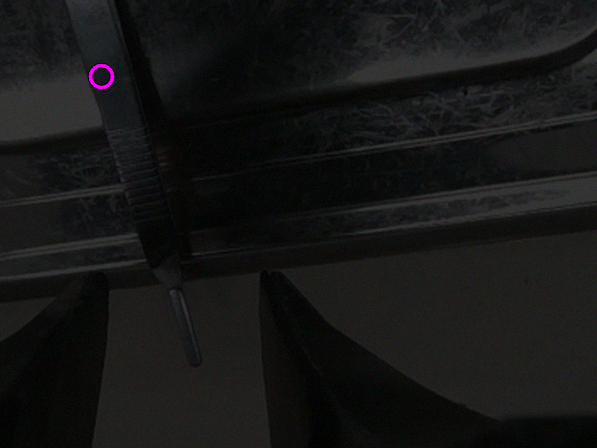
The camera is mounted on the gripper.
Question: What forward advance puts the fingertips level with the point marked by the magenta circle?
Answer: about 3.2 cm

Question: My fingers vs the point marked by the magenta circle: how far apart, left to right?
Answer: 1.8 cm to the left

